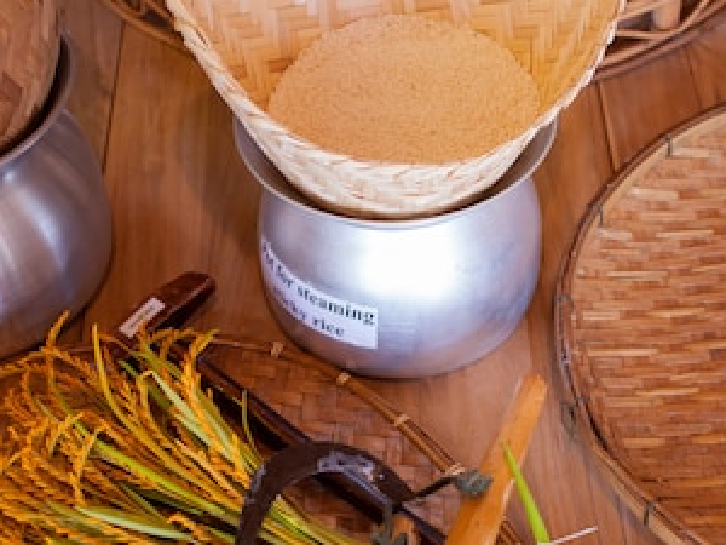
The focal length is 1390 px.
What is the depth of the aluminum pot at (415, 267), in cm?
114.7
